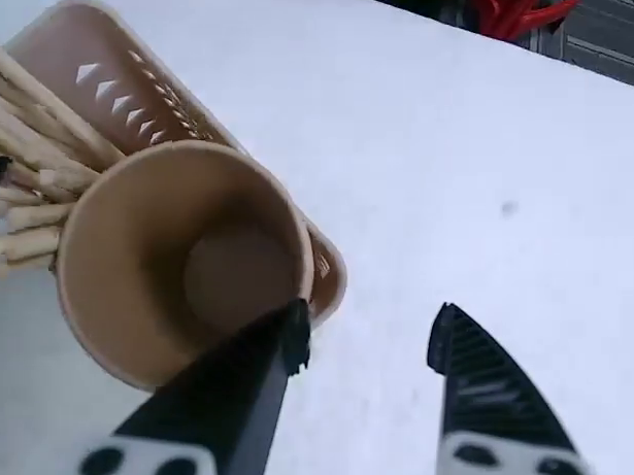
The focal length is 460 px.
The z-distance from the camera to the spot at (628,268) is 377 mm.
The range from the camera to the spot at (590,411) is 341 mm.
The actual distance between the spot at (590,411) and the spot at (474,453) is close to 332 mm.
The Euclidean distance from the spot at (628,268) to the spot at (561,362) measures 104 mm.
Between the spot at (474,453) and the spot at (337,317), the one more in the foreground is the spot at (474,453).
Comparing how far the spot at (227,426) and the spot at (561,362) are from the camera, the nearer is the spot at (227,426).
